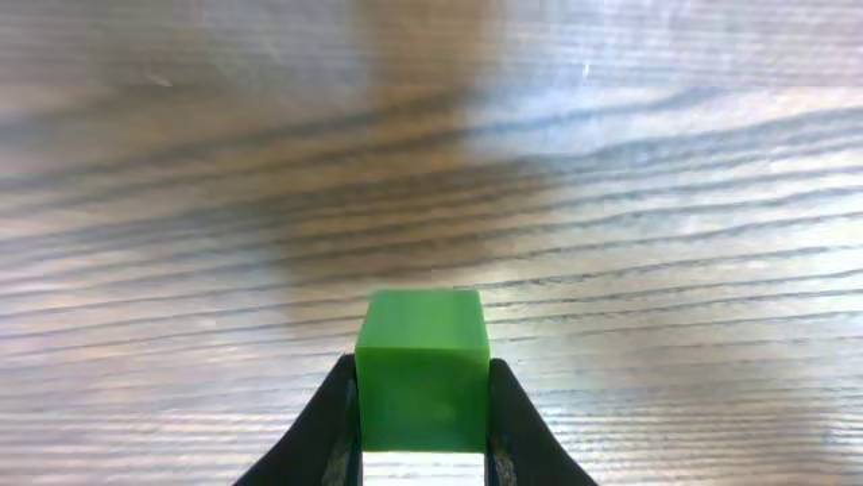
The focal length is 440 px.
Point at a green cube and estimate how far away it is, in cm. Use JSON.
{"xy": [424, 338], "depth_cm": 8.5}
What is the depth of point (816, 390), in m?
0.172
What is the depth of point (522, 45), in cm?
13.5
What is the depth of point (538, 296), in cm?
15.9
